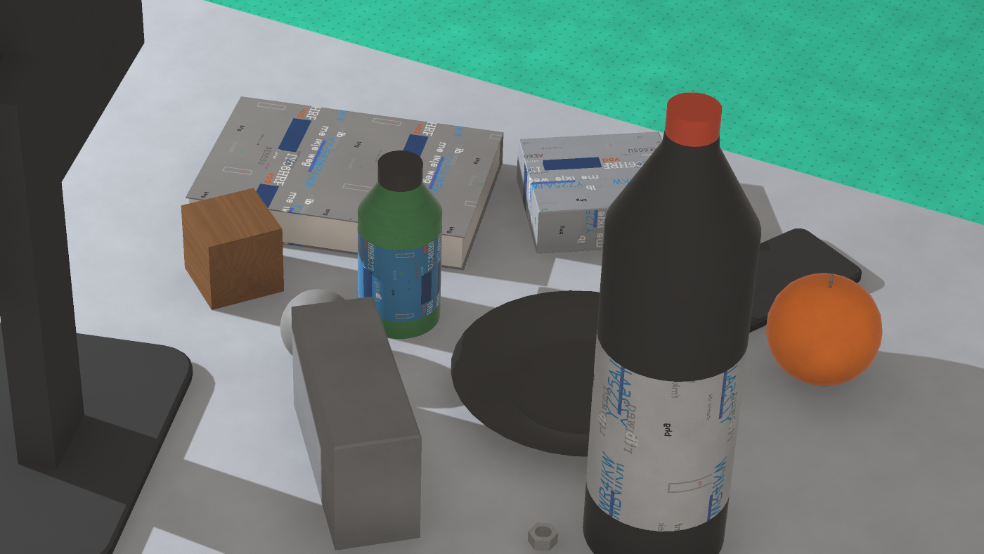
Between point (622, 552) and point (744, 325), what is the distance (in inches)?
6.86

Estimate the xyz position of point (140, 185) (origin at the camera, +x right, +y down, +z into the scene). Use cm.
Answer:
(-26.2, -6.8, 172.7)

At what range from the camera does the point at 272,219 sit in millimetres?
1604

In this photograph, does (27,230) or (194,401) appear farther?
(194,401)

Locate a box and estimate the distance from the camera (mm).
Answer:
[576,185], 1679 mm

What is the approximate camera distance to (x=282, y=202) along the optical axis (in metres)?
1.664

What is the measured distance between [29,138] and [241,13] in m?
0.629

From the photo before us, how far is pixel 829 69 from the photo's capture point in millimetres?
3711

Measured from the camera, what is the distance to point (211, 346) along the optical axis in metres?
1.576

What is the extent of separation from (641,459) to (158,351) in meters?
0.374

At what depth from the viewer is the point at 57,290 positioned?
141.1cm

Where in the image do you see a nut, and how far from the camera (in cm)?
[542, 531], 143.3 cm

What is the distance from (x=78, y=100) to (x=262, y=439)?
24.8cm

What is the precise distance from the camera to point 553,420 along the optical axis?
1.518 meters

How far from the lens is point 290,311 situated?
153.9 cm

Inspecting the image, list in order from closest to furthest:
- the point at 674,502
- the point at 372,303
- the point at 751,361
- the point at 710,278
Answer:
the point at 710,278, the point at 674,502, the point at 372,303, the point at 751,361

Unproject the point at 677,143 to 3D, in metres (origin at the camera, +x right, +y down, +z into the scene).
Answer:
(0.100, -0.072, 1.257)

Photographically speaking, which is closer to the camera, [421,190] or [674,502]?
[674,502]

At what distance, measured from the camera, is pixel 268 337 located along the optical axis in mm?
1585
